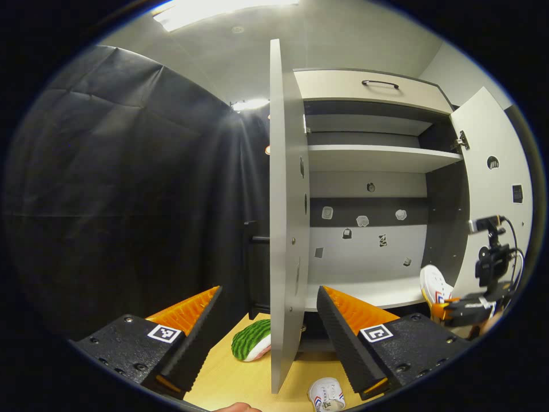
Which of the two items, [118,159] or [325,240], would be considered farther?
[325,240]

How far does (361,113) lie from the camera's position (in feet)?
1.528

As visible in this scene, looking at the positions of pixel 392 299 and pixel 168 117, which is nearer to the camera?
pixel 392 299

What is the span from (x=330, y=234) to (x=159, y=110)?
839mm

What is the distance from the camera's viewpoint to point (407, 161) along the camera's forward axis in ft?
1.417

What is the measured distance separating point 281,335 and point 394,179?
0.673 meters

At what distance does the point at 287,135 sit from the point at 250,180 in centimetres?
99.6

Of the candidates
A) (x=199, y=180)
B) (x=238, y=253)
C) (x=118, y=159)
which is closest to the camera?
(x=118, y=159)

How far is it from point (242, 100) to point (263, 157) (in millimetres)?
563

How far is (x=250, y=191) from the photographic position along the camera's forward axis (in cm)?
115.4

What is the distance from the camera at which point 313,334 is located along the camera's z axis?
1.547 feet

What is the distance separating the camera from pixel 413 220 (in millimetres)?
554

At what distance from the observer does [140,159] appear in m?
0.465

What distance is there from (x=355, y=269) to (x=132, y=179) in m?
0.844

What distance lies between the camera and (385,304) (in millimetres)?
366

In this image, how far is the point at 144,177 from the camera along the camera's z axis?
48.9 cm

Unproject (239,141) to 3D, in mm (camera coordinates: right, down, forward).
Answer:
(-238, -505, 1163)

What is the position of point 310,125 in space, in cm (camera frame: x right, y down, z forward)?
(13.1, -32.9, 58.8)

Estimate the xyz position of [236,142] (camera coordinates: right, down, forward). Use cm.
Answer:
(-25.6, -49.1, 115.1)

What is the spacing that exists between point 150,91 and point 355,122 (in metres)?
0.767

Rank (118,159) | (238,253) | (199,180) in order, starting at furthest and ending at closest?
(238,253) → (199,180) → (118,159)

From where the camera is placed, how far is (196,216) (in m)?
0.771

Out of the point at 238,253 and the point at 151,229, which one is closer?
the point at 151,229
